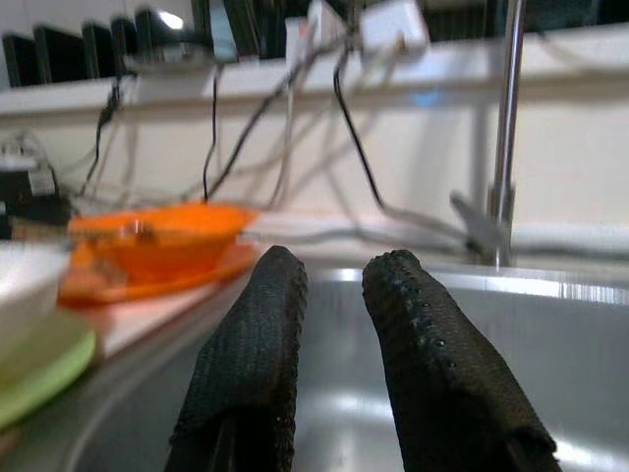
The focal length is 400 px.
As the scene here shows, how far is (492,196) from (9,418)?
424 mm

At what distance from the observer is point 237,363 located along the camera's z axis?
2.45 inches

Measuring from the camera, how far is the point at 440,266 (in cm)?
42.4

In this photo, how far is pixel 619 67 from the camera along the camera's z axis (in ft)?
1.248

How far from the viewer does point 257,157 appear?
0.557 metres

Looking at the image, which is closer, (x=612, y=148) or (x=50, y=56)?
(x=612, y=148)

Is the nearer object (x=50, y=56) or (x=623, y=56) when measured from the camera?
(x=623, y=56)

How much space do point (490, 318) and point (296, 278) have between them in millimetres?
361

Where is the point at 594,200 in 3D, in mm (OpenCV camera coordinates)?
(310, -37, 432)

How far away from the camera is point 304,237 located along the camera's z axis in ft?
1.788

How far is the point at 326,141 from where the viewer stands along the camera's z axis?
52.6 cm

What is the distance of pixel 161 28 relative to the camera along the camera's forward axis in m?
0.632

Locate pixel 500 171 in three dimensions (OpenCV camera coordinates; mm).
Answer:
(193, -64, 404)

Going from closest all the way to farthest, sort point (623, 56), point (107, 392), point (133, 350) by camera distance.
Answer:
1. point (107, 392)
2. point (133, 350)
3. point (623, 56)

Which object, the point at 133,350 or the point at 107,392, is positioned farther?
the point at 133,350

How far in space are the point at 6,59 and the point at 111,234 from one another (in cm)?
64.6

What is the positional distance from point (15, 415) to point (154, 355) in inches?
3.62

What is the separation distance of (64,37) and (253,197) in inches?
19.23

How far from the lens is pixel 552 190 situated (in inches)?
17.42

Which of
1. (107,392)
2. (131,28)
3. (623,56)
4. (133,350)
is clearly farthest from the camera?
(131,28)

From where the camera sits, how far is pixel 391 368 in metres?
0.080

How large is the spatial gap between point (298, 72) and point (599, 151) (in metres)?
0.346

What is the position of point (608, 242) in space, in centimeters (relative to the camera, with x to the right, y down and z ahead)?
(32.4, 1.0, 42.9)
